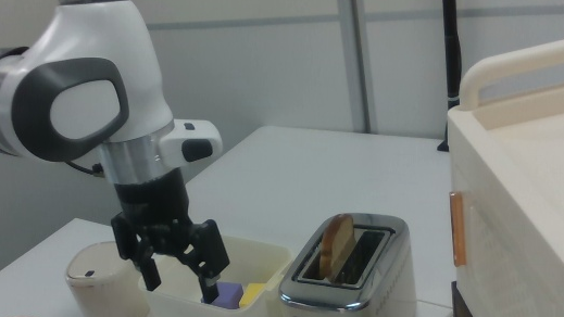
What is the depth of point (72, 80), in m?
0.578
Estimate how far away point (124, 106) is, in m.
0.625
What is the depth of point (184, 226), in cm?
73.3
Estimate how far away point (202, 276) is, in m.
0.746
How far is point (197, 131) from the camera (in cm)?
69.0
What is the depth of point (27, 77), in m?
0.568
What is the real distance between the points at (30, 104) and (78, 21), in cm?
9.6
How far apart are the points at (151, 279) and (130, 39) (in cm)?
30.6
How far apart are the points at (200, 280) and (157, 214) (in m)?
0.097
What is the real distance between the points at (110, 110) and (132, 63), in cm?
5.6
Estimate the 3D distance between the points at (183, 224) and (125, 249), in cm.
10.8
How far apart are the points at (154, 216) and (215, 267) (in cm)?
8.7
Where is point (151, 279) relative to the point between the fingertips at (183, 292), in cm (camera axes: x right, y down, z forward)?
-4.0, -1.5, 1.5
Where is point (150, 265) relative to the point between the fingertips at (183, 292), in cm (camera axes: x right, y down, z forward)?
-4.1, -3.3, 1.0
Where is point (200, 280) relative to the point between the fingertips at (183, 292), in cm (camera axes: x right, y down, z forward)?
2.4, -1.7, -5.0
